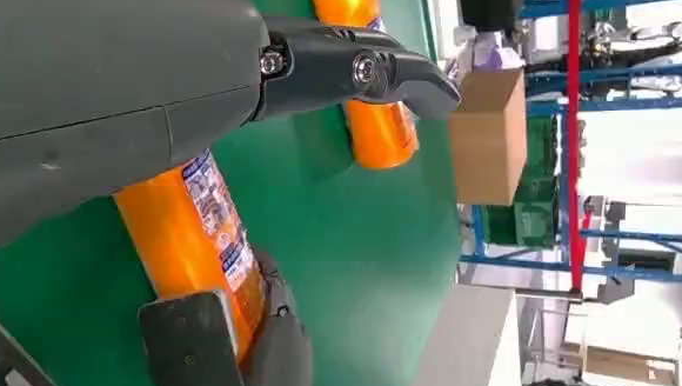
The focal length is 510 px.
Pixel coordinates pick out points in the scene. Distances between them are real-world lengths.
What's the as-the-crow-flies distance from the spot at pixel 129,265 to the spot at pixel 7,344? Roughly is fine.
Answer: About 9 centimeters apart.
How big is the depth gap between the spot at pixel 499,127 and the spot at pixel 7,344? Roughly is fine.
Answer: The spot at pixel 499,127 is 63 centimeters farther back.
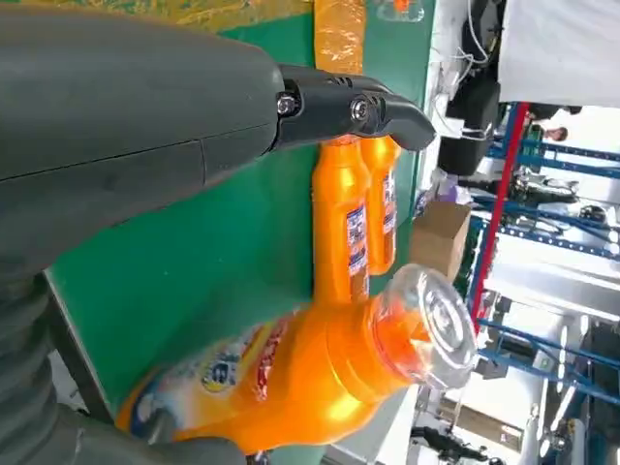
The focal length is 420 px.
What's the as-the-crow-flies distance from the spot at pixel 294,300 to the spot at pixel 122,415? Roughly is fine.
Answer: About 26 centimeters apart.
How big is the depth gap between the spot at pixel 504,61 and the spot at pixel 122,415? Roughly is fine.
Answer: The spot at pixel 504,61 is 73 centimeters farther back.
